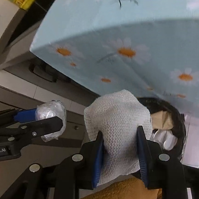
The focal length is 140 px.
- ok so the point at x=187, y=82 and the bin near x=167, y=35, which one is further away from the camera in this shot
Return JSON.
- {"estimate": "point at x=187, y=82"}
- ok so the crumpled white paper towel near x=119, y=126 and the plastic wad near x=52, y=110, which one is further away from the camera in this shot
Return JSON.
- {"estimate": "plastic wad"}
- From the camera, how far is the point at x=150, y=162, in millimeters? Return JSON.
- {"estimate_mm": 71}
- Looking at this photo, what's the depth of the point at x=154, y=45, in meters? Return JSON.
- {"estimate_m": 0.137}
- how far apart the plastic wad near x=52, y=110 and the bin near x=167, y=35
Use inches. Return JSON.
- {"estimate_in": 6.2}
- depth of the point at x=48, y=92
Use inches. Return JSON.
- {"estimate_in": 33.4}
